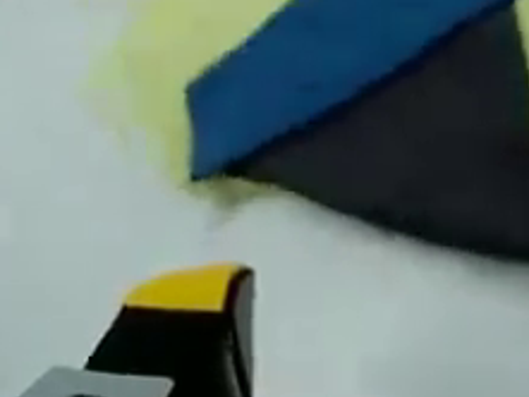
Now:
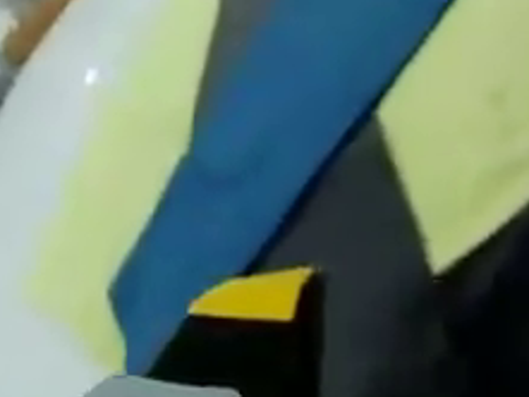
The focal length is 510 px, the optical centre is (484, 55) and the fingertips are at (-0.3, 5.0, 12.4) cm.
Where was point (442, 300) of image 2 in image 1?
out of view
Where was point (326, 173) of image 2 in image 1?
[453, 37]
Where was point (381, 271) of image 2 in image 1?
[494, 122]
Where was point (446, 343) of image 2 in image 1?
out of view
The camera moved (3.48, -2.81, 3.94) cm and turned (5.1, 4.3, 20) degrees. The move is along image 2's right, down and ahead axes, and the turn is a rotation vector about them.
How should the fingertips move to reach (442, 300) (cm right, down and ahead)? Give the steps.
Same point in image 1: out of view, so can't triangulate
Depth by eye ≈ 14.1 cm
Right of the camera ≈ -1.2 cm
Down from the camera ≈ 7.4 cm
From the fingertips = (right, down, depth) - fingertips = (-1.2, 7.4, 14.1) - (-0.3, 5.0, 12.4) = (-0.9, 2.4, 1.7) cm
If I closed now, would that point be between the fingertips? no
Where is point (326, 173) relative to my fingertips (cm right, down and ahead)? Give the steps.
Same point in image 1: (453, 37)
Lens distortion: too large to triangulate
Depth by eye ≈ 19.3 cm
Right of the camera ≈ -6.3 cm
Down from the camera ≈ 4.7 cm
From the fingertips = (right, down, depth) - fingertips = (-6.3, 4.7, 19.3) - (-0.3, 5.0, 12.4) = (-6.0, -0.3, 6.9) cm
If I closed now, would that point be between the fingertips? no
